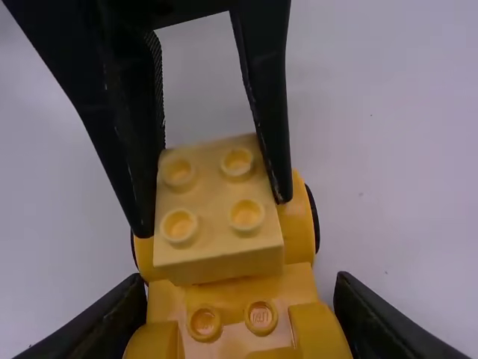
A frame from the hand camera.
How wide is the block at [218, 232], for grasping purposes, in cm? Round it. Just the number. 3
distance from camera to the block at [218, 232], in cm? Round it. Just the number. 8
